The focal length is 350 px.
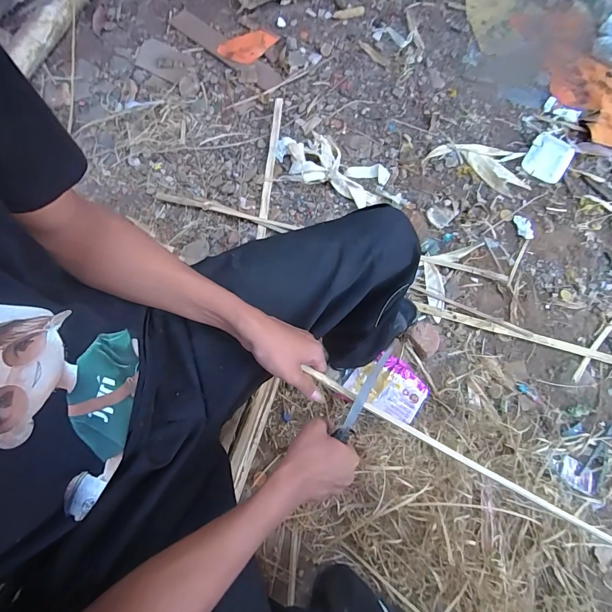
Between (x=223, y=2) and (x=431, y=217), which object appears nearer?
(x=431, y=217)

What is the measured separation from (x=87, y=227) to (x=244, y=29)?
1.301m

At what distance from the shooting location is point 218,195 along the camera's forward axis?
1.031 meters

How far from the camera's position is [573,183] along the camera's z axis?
108.3cm

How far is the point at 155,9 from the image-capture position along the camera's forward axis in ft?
4.211

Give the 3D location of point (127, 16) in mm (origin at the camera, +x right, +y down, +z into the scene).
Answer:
(-637, -1036, 1264)

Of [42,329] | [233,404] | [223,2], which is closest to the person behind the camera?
[42,329]

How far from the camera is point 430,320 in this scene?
0.923 m

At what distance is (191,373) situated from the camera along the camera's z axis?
400 mm

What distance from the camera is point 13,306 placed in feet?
0.725

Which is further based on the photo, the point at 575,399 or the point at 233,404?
the point at 575,399

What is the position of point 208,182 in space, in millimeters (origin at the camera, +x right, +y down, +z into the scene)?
(-288, -366, 1044)

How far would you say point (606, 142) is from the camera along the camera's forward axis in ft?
3.678

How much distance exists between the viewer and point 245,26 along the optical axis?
4.159 feet

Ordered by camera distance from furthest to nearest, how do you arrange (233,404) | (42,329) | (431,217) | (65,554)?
(431,217), (233,404), (65,554), (42,329)

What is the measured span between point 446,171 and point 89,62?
3.992 ft

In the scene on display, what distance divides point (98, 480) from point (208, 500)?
0.159m

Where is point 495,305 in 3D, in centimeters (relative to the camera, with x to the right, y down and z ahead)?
(51.0, -0.3, 94.5)

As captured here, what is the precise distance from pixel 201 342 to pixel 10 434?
0.646 ft

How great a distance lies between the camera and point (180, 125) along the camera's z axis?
3.671 feet

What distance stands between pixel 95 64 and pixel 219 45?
16.21 inches

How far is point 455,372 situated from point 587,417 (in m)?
0.327

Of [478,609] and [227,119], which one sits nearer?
[478,609]
